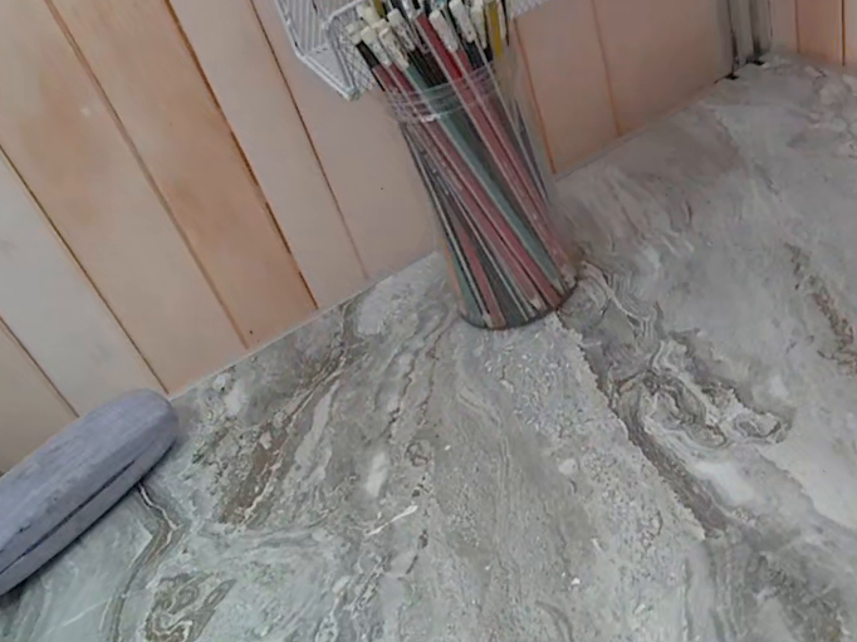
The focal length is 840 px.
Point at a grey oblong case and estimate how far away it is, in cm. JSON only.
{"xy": [45, 499], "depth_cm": 48.6}
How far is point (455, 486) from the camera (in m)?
0.45
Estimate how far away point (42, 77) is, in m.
0.56
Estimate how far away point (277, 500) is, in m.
0.48
